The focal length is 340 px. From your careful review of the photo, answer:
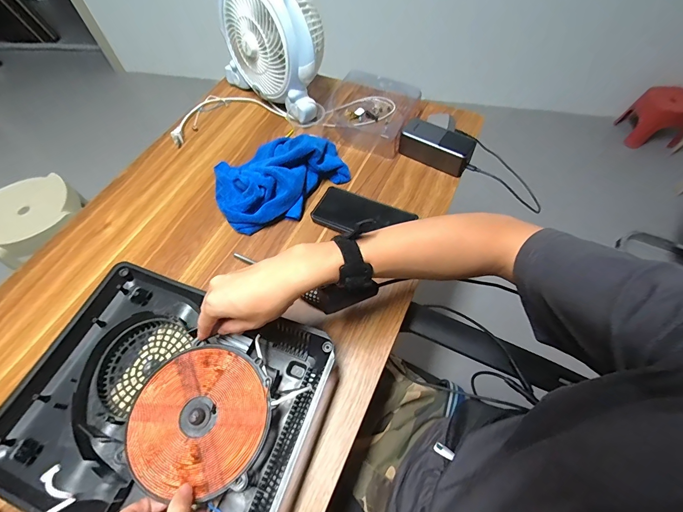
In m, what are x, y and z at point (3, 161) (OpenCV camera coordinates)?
(-1.991, -0.556, 2.009)

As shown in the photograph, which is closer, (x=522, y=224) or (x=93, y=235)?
(x=522, y=224)

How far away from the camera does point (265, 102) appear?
0.765m

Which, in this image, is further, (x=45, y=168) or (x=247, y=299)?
(x=45, y=168)

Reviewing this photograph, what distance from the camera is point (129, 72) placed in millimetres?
2164

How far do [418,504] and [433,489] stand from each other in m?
0.028

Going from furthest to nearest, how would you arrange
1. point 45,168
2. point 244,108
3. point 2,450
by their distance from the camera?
1. point 45,168
2. point 244,108
3. point 2,450

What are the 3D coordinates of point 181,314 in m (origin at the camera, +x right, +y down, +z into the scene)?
(-0.218, 0.080, 0.465)

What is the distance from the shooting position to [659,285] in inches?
10.37

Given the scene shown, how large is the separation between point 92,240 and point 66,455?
1.112 ft

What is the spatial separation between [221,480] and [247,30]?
0.720m

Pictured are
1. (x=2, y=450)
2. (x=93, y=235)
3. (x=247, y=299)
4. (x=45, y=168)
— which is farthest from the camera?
(x=45, y=168)

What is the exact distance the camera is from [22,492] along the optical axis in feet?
1.195

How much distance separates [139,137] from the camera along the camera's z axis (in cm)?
217.3

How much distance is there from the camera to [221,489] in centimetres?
34.8

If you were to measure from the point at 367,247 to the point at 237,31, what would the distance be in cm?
58.2

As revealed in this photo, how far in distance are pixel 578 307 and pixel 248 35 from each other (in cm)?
69.5

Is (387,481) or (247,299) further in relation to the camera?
(387,481)

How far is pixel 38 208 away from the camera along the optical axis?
1.018 meters

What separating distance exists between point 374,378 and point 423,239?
0.205 meters

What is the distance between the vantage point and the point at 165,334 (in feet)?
1.539

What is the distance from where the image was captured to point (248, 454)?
0.361 m

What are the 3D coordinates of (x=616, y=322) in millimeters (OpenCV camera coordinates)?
(223, 54, 274)
